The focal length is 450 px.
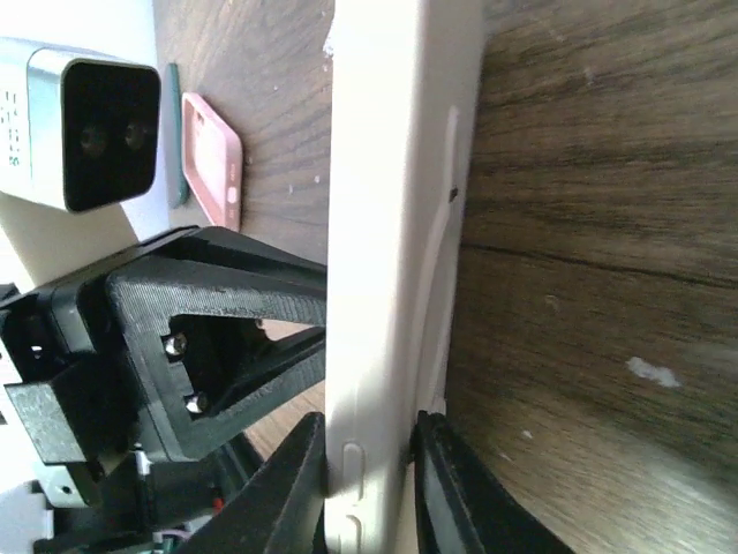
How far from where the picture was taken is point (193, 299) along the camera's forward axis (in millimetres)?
132

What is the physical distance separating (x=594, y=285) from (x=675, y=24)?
5.1 centimetres

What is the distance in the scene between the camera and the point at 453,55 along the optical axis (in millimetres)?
77

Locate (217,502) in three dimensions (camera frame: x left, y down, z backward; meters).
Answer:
(0.141, 0.213, -0.421)

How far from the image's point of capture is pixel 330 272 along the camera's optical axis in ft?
0.226

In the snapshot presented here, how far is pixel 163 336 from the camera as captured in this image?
0.135 meters

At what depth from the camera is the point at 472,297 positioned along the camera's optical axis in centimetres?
13.1

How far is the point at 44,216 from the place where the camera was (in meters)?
0.142

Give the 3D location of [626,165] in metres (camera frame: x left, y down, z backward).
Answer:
(-0.052, -0.022, -0.090)

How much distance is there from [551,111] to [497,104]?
0.017 metres

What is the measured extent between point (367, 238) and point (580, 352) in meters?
0.066

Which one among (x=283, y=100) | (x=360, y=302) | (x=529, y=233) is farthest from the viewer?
(x=283, y=100)

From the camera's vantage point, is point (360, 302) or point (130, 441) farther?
point (130, 441)

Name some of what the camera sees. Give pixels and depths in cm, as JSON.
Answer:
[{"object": "pink rounded slab", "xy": [213, 156], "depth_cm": 36.3}]

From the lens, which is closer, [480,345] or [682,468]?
[682,468]

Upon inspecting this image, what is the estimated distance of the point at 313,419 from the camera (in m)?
0.087

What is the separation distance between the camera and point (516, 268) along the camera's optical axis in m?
0.116
